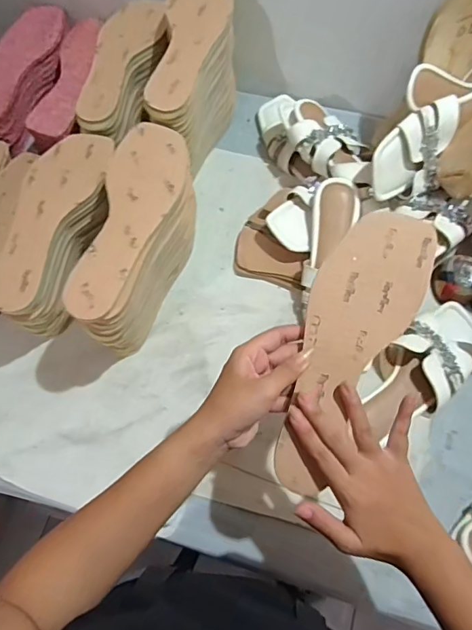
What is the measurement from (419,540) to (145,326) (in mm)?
368

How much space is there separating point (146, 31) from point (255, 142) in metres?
0.22

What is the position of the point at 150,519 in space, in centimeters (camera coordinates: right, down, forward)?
(-6.5, 15.5, 34.8)

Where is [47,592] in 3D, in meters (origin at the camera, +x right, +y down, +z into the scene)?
(-0.126, 0.185, 0.302)

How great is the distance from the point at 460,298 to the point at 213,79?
1.395 feet

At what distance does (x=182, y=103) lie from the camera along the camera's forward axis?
0.54m

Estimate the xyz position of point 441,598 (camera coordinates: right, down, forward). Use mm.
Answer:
(151, 208, 344)

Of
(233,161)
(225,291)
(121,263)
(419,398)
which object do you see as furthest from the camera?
(233,161)

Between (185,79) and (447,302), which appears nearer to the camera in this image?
(185,79)

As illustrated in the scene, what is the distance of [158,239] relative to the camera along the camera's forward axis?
1.575ft

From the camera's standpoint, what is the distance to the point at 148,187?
0.49 m

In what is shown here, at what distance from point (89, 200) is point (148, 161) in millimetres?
85

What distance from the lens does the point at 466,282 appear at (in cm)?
60.4

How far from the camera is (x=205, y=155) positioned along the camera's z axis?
70.7cm

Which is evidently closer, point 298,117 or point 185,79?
point 185,79

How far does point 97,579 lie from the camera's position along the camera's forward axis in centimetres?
32.3

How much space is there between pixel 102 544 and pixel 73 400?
260 millimetres

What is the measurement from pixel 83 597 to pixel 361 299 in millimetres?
305

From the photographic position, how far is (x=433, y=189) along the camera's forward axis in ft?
1.96

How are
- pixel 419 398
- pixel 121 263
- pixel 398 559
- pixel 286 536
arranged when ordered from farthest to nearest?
pixel 419 398, pixel 286 536, pixel 121 263, pixel 398 559

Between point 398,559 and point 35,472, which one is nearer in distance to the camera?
point 398,559

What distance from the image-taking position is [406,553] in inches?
13.96

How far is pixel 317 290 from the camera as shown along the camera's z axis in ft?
1.29
